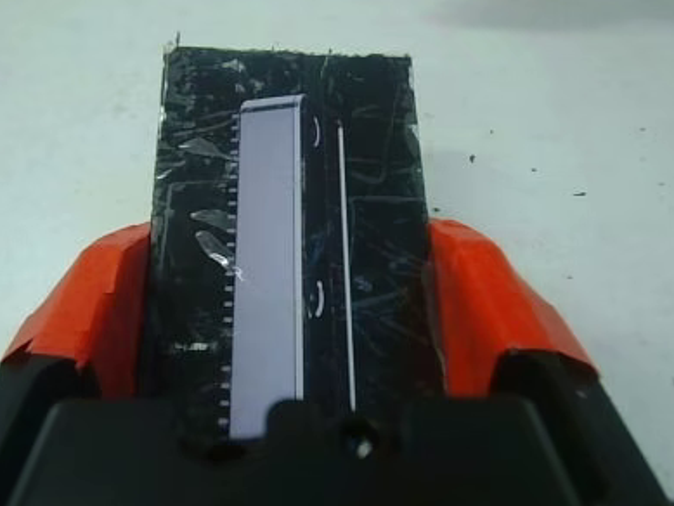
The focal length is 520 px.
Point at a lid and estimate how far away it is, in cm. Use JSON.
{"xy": [291, 241], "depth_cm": 10.9}
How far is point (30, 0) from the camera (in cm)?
19.9
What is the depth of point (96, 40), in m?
0.18
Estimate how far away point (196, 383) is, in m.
0.10
